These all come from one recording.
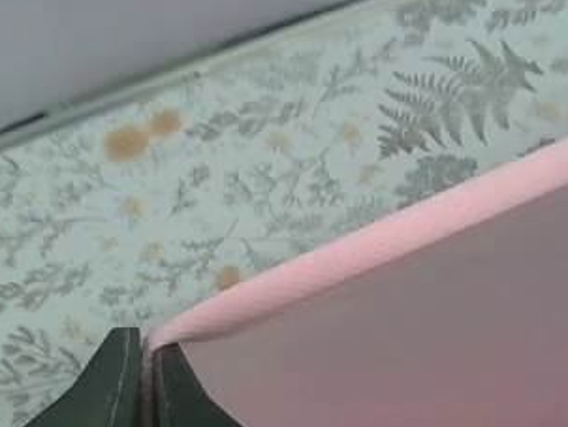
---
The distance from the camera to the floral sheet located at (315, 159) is 0.633m.
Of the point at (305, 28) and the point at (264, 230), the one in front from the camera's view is the point at (264, 230).
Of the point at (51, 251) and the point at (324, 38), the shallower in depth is the point at (51, 251).
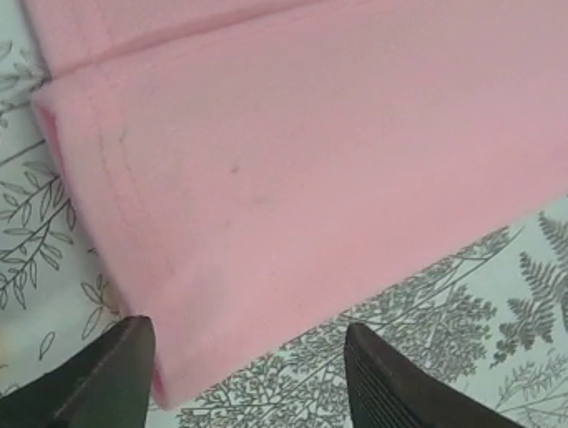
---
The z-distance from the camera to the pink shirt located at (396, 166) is 0.218m.
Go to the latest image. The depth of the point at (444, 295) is 0.256m.
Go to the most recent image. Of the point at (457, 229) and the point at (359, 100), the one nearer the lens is the point at (359, 100).
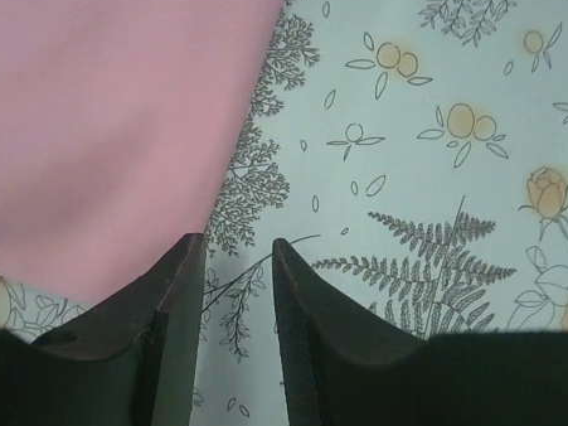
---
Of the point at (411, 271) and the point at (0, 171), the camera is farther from the point at (411, 271).
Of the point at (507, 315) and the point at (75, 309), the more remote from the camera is the point at (507, 315).
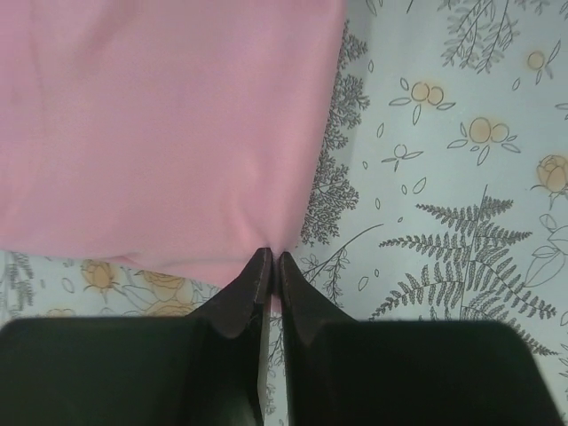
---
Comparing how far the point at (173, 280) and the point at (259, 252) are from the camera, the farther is the point at (173, 280).
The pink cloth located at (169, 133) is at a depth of 0.179m.
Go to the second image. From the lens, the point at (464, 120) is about 0.229m away.
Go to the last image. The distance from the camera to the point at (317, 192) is 0.185m.
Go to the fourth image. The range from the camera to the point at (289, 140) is 0.175m.
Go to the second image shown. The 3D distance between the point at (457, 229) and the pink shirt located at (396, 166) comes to 0.039m.
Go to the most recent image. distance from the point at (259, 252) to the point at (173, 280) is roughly 0.076m
